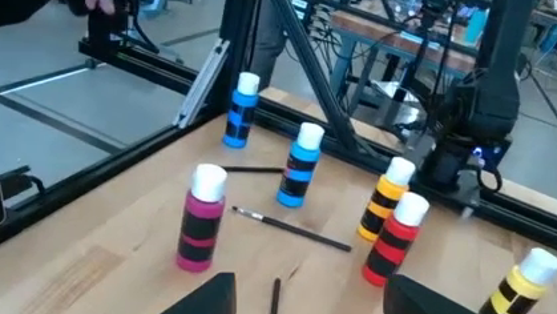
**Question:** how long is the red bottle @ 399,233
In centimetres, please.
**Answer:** Somewhere around 10.2 centimeters.

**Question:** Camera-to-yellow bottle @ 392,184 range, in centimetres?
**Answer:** Roughly 46.7 centimeters from the viewpoint.

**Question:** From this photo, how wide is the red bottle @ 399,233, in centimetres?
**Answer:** I'd say 3.1 centimeters.

